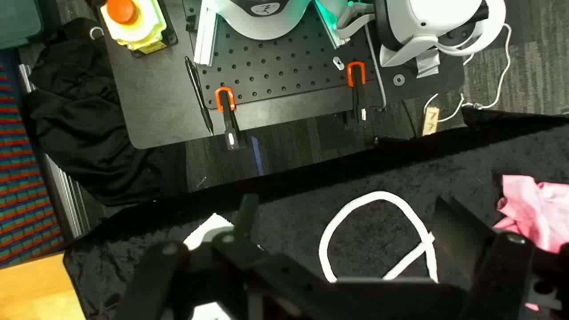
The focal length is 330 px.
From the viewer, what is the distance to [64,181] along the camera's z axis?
138.8 cm

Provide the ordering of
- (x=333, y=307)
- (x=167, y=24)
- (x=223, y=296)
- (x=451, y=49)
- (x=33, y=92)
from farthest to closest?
(x=33, y=92) > (x=167, y=24) > (x=451, y=49) > (x=223, y=296) > (x=333, y=307)

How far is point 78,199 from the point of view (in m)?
1.43

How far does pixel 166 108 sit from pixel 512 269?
570mm

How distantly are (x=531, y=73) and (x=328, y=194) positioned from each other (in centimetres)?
136.6

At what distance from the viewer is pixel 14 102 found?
1.26 m

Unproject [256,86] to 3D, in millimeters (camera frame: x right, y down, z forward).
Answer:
(-50, -131, 562)

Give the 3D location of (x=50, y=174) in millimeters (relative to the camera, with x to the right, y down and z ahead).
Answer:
(-981, 54, 1362)

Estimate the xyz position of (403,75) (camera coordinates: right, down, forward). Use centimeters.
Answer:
(20.7, -15.2, 57.2)

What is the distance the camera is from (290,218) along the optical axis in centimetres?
56.2

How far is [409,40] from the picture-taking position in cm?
42.8

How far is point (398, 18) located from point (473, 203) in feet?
1.14

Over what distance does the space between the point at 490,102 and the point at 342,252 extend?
4.057 ft

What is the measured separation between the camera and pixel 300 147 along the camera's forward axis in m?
1.45

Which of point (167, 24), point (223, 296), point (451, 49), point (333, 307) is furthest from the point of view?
point (167, 24)

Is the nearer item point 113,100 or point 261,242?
point 261,242

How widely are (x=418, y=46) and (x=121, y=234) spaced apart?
563 mm

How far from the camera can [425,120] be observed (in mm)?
1423

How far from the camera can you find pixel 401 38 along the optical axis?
0.43 metres

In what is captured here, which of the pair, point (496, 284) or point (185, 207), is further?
point (185, 207)

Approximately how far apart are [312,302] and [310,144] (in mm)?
1377

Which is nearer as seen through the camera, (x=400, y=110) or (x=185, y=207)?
(x=185, y=207)

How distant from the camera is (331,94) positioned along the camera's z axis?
57.2 centimetres
